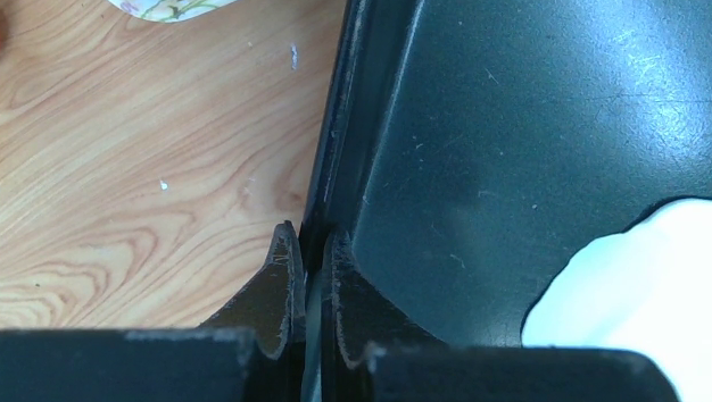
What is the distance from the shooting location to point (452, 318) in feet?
0.57

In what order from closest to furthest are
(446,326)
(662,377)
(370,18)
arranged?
(662,377), (370,18), (446,326)

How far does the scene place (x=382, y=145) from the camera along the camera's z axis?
5.92 inches

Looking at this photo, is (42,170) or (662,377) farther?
(42,170)

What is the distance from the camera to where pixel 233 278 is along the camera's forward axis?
0.583ft

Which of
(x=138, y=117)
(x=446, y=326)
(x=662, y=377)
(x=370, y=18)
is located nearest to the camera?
(x=662, y=377)

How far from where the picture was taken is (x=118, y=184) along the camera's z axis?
16.5 cm

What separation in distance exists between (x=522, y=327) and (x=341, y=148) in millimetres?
88

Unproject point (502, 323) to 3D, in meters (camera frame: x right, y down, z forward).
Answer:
(0.049, 0.041, 0.173)

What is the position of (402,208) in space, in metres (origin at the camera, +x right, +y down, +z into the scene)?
(0.014, 0.002, 0.158)

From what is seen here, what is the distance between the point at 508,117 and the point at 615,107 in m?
0.03

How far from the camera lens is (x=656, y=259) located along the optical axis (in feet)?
0.51

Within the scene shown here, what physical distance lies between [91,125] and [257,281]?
97mm

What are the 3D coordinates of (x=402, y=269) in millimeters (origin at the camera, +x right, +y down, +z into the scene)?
(15, 23, 168)

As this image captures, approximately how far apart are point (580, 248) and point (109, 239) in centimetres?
16.1

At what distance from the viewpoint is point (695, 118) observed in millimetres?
137

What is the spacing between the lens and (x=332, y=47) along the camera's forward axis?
138 mm

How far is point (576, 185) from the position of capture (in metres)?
0.15

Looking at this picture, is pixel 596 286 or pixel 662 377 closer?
pixel 662 377

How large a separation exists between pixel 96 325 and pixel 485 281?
15.4cm

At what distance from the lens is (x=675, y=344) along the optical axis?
0.545ft

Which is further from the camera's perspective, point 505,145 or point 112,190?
point 112,190

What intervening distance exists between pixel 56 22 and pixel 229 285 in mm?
105
